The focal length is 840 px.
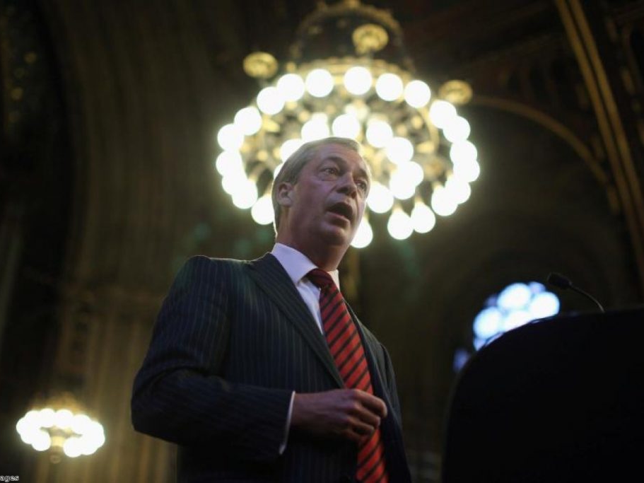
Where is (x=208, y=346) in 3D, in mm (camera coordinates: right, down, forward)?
(-220, 205, 1639)

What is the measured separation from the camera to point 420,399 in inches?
412

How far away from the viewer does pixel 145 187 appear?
29.2 ft

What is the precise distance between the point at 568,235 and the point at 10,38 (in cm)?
659

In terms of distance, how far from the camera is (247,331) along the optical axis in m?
1.72

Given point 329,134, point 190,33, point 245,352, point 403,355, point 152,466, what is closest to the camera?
point 245,352

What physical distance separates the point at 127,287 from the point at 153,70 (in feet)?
7.96

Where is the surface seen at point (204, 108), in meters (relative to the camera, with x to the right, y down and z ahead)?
(-1.27, -1.43, 9.08)

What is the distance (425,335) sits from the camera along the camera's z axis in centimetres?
1081

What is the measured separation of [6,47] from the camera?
8.32 m

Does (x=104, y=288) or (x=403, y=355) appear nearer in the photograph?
(x=104, y=288)

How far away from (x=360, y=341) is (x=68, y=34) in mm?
7826

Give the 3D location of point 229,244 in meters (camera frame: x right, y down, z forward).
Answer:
(-0.96, 0.03, 8.74)

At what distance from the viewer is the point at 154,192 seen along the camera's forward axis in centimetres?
887

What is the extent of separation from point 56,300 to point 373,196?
3.70 meters

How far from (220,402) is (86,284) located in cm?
713

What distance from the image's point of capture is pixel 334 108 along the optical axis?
6.31 m

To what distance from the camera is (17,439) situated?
748 centimetres

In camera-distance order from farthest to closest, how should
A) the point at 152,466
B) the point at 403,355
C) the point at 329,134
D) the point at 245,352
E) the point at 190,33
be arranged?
the point at 403,355 > the point at 190,33 > the point at 152,466 > the point at 329,134 > the point at 245,352

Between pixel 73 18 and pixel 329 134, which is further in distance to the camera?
pixel 73 18

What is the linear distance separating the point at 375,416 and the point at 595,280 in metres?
8.63

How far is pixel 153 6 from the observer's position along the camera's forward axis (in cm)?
905
